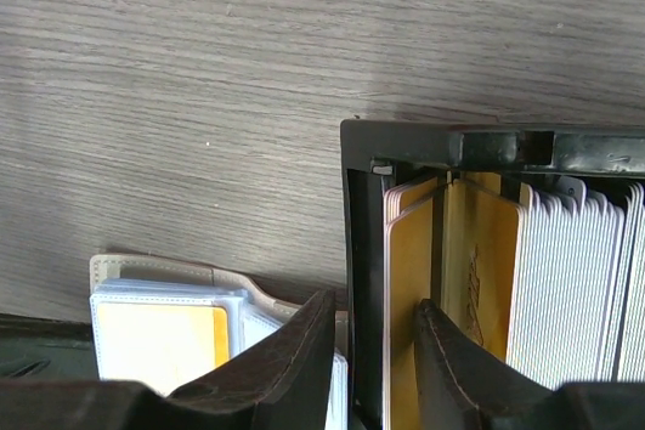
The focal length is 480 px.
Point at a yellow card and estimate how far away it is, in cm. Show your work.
Position in the image: (162, 346)
Edge pixels: (98, 347), (228, 351)
Apparent span = √((228 - 98)² + (351 - 347)²) = 130 px
Physical span ≈ 5.8 cm
Depth = focal length × physical span / apparent span = 480 × 5.8 / 130 = 21.4 cm
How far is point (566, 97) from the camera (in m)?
0.16
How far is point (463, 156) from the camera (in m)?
0.10
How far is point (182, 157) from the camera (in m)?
0.20
